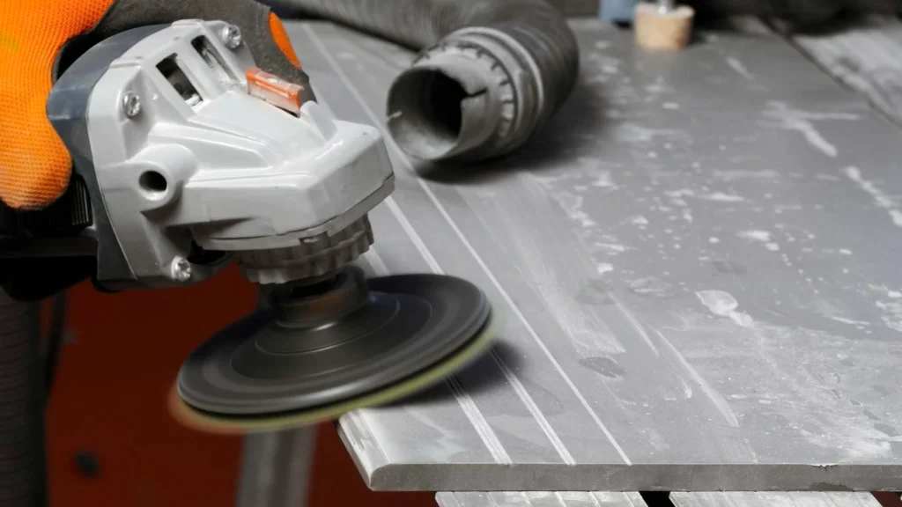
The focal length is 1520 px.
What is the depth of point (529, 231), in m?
0.69
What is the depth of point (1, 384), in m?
0.68
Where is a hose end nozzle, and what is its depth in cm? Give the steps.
Position in the image: (465, 99)
Edges: (389, 128), (536, 73)
Apparent size = sqrt((536 - 389)**2 + (128 - 73)**2) = 157 px
Physical size ~ 7.5 cm
Depth = focal length * physical size / apparent size = 1520 * 7.5 / 157 = 72.6 cm
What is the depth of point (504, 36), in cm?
74.5
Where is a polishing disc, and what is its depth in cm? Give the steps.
Position in the image: (332, 351)
Edges: (170, 402), (489, 308)
Apparent size = sqrt((489 - 170)**2 + (402 - 308)**2) = 333 px
Physical size ~ 12.5 cm
Depth = focal length * physical size / apparent size = 1520 * 12.5 / 333 = 57.1 cm
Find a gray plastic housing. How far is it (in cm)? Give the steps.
Position in the image: (218, 157)
Edges: (87, 125), (382, 198)
Apparent size = sqrt((382 - 87)**2 + (198 - 125)**2) = 304 px
Physical size ~ 10.6 cm
Depth = focal length * physical size / apparent size = 1520 * 10.6 / 304 = 53.0 cm
